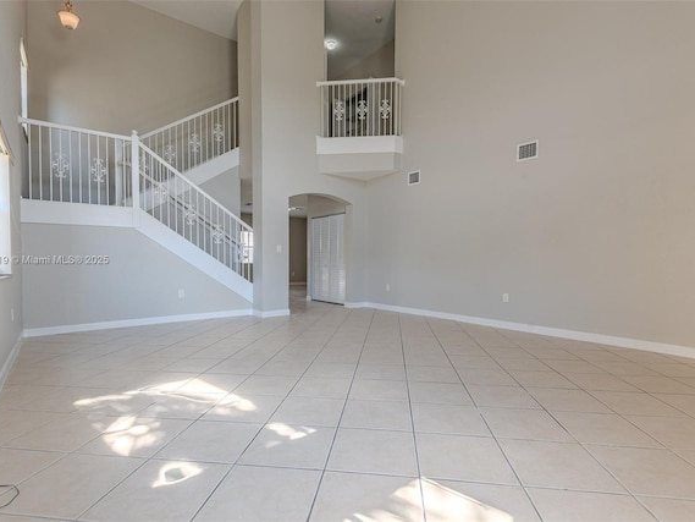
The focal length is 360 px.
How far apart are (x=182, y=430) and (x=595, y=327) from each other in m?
4.43

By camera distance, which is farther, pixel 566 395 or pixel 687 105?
pixel 687 105

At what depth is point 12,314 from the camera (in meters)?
3.48

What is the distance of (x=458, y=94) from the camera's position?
555 cm

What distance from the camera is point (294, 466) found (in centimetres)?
169

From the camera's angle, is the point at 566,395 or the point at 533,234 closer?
the point at 566,395

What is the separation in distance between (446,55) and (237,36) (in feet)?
14.4

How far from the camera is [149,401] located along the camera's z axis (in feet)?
7.96

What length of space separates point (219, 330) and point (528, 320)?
4141 mm

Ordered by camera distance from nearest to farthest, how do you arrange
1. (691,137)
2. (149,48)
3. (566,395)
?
(566,395), (691,137), (149,48)

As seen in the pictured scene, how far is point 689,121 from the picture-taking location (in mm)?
3589

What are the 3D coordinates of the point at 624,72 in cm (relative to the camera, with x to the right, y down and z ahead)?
(305, -207, 397)

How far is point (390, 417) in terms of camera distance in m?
2.21

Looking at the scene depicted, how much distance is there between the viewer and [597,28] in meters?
4.15

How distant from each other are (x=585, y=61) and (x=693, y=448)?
4.21 meters

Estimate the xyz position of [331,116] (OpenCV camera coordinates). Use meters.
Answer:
(-0.33, -2.98, 7.39)

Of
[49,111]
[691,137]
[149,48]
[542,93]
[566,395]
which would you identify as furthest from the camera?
[149,48]

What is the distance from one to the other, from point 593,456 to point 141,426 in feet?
8.04

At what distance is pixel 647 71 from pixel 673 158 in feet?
3.21

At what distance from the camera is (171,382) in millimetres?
2807

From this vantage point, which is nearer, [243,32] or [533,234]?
[533,234]

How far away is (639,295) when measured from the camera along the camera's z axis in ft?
12.8

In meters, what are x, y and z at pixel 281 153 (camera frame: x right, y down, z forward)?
(-1.12, -1.81, 6.02)
